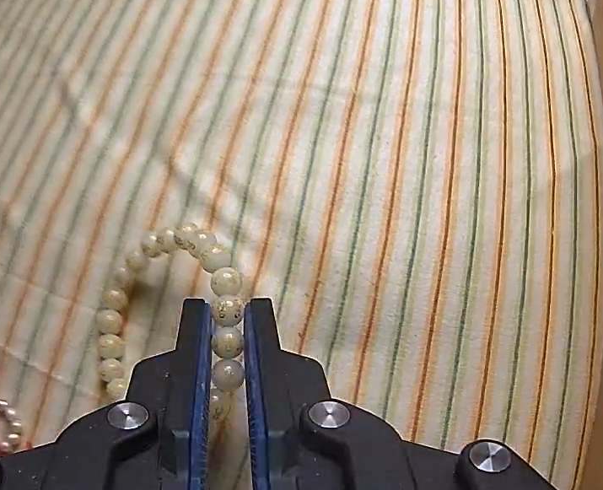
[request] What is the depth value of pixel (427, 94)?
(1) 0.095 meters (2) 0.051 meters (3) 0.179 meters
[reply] 3
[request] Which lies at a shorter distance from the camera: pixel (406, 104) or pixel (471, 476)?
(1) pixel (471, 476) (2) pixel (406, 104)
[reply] 1
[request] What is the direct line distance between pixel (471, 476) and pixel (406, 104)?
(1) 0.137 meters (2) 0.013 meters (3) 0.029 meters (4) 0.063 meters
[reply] 1
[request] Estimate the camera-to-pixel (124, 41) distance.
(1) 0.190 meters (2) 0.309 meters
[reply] 1
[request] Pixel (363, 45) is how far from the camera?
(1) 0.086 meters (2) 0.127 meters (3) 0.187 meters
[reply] 3
